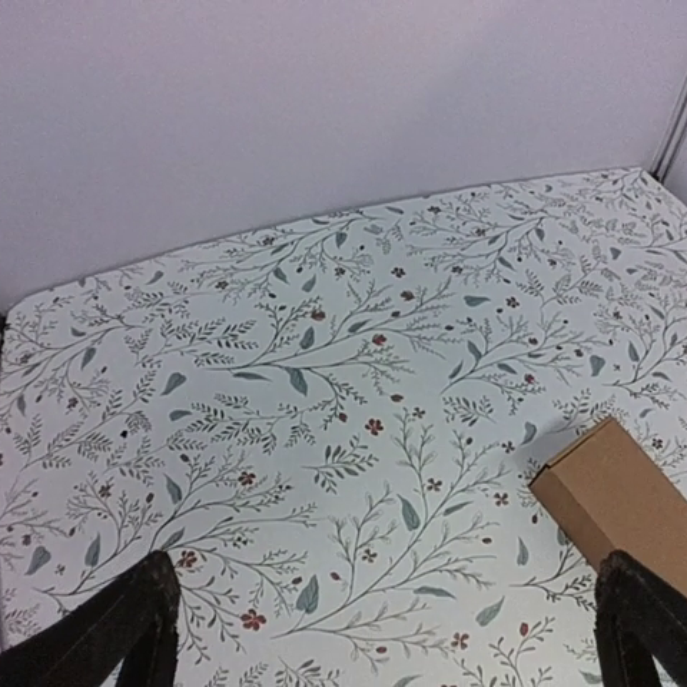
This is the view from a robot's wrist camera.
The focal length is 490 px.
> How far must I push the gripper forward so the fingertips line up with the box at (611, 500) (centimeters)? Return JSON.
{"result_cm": 21.2}
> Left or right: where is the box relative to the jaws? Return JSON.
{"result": "right"}
